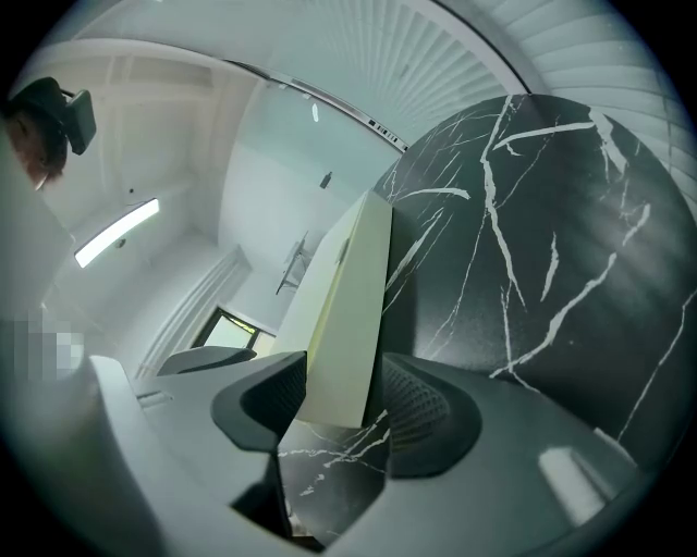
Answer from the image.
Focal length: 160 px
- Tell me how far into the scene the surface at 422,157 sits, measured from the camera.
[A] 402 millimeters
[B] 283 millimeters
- B
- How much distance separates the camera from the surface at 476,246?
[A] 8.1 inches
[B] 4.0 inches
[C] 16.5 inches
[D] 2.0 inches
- B
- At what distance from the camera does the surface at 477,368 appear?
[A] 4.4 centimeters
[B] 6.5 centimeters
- B
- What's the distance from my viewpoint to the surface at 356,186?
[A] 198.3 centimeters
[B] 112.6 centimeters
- A
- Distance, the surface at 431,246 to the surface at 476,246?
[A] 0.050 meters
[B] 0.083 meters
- A
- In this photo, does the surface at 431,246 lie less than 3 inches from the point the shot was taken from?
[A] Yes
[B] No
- B
